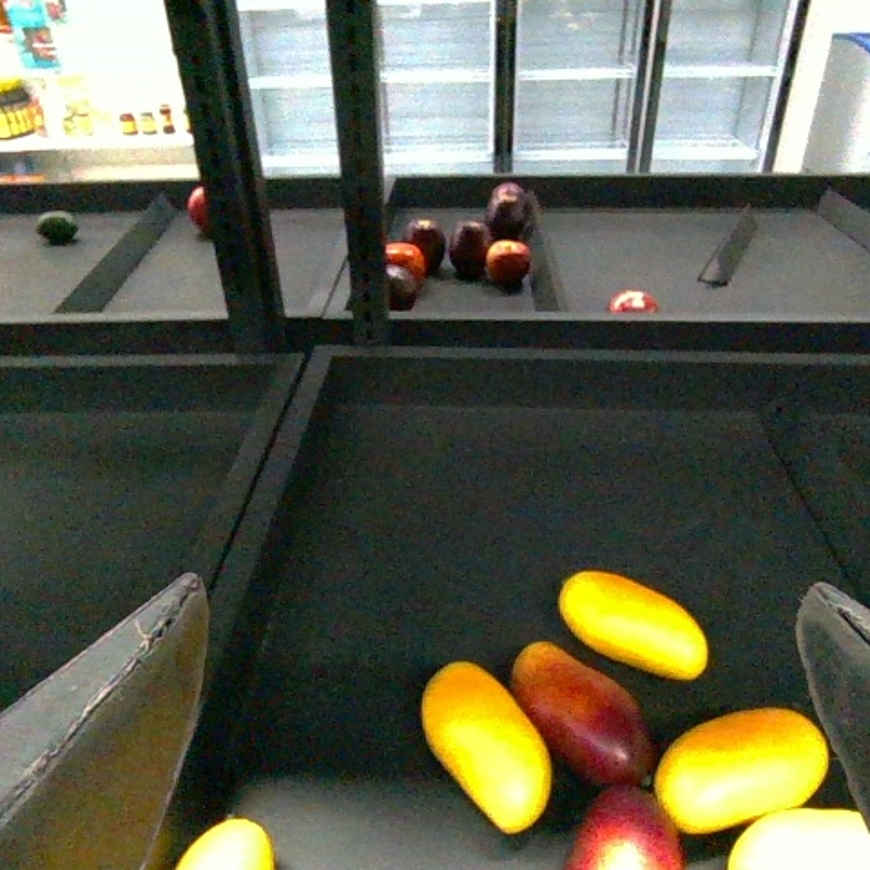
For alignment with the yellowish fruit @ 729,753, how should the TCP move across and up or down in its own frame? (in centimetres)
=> 17.6 cm right and 33.5 cm down, roughly.
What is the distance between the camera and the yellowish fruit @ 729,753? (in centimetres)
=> Roughly 46.3 cm from the viewpoint.
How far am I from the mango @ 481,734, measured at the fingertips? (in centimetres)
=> The fingertips are 42.2 cm from the mango @ 481,734.
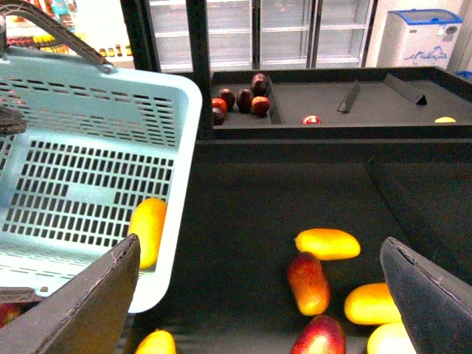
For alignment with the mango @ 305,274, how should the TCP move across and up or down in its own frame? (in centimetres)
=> 11.0 cm right and 32.3 cm down, roughly.
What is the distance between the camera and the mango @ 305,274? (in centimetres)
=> Roughly 50.4 cm from the viewpoint.
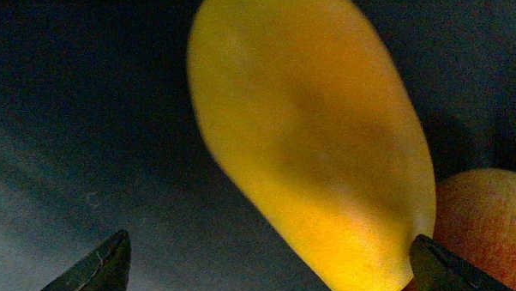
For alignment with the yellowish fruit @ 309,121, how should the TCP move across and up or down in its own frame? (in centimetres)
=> 1.0 cm right and 3.5 cm up, roughly.
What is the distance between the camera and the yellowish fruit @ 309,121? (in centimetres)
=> Roughly 9.0 cm from the viewpoint.
